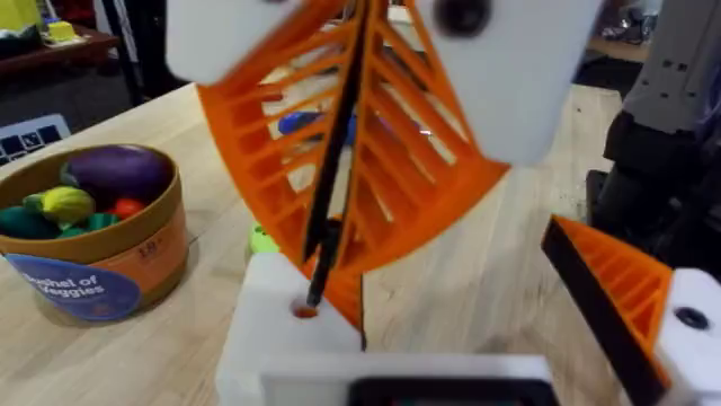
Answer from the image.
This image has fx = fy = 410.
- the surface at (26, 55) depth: 1.226 metres.
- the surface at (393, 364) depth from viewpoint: 0.092 metres.
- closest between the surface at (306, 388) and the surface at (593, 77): The surface at (306, 388).
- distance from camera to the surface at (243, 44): 0.107 metres.
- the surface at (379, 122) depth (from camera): 0.117 metres.
